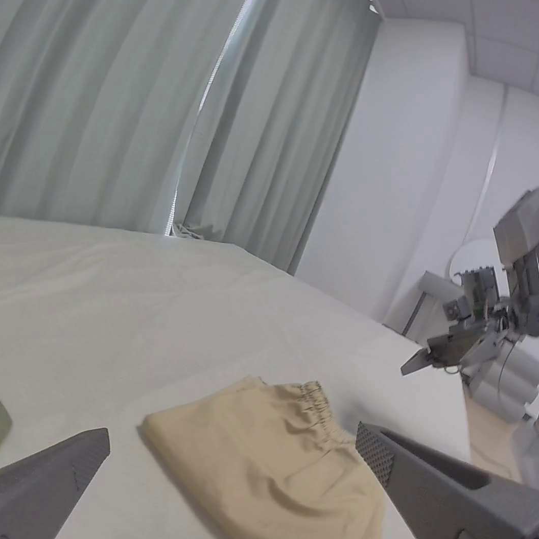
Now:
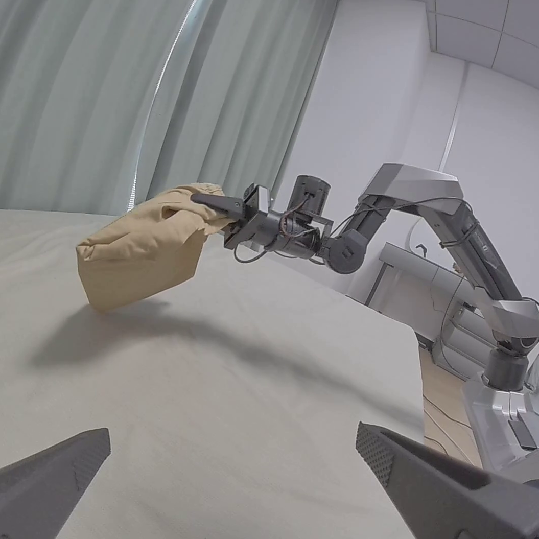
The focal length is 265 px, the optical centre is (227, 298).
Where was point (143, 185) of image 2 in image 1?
[183, 204]
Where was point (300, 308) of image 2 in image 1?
[343, 342]
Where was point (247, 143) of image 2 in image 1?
[287, 165]
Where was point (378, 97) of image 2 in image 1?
[420, 120]
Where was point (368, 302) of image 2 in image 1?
[405, 332]
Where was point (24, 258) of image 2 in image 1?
[60, 274]
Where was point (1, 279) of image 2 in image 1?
[35, 296]
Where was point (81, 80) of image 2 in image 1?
[125, 96]
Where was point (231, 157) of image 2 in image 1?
[272, 179]
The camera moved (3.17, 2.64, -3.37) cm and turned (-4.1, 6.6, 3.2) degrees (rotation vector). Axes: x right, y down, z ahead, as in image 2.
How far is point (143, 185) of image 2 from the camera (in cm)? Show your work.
Match in image 1: (183, 204)
Lens distortion: too large to triangulate
Estimated depth ≈ 134.8 cm
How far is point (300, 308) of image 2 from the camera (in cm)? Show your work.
Match in image 1: (343, 342)
Lens distortion: too large to triangulate
Estimated depth ≈ 81.3 cm
